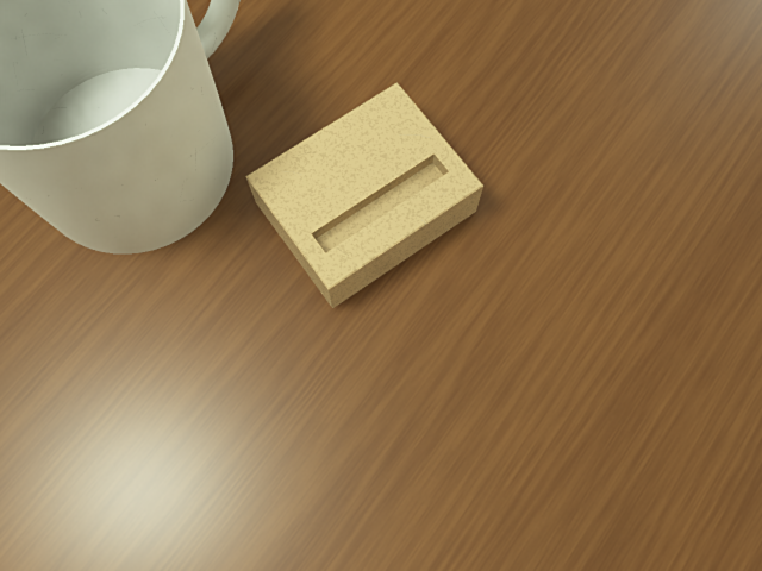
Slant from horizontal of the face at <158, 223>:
88°
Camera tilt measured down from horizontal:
72°
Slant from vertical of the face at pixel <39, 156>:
0°
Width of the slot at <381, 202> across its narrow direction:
0.9 centimetres
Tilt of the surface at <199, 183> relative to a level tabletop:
88°
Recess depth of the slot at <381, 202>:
0.7 centimetres
